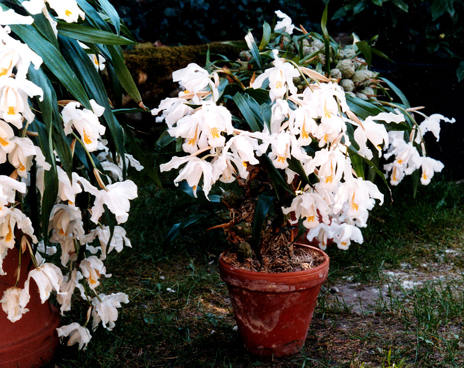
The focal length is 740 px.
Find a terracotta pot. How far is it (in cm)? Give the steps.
Pixel: (273, 306)
Endpoints: (238, 328), (327, 271)
Apparent size = √((327 - 238)² + (328 - 271)²) = 106 px
True size ≈ 19.9 cm
Depth = focal length · true size / apparent size = 740 · 19.9 / 106 = 138.9 cm
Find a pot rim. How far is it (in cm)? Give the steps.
Pixel: (277, 273)
Endpoints: (221, 266), (328, 263)
Apparent size = √((328 - 221)² + (266 - 263)²) = 107 px
True size ≈ 19.9 cm
Depth = focal length · true size / apparent size = 740 · 19.9 / 107 = 137.6 cm
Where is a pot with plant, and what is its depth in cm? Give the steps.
Pixel: (288, 166)
Endpoints: (265, 353), (325, 10)
Apparent size = √((325 - 265)² + (353 - 10)²) = 348 px
True size ≈ 64.2 cm
Depth = focal length · true size / apparent size = 740 · 64.2 / 348 = 136.5 cm
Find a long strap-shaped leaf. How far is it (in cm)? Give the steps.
Pixel: (93, 88)
Endpoints: (65, 36), (124, 170)
Apparent size = √((124 - 65)² + (170 - 36)²) = 146 px
True size ≈ 24.2 cm
Depth = focal length · true size / apparent size = 740 · 24.2 / 146 = 122.7 cm
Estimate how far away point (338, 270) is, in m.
1.82
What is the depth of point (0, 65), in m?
1.05
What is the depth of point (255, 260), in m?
1.43
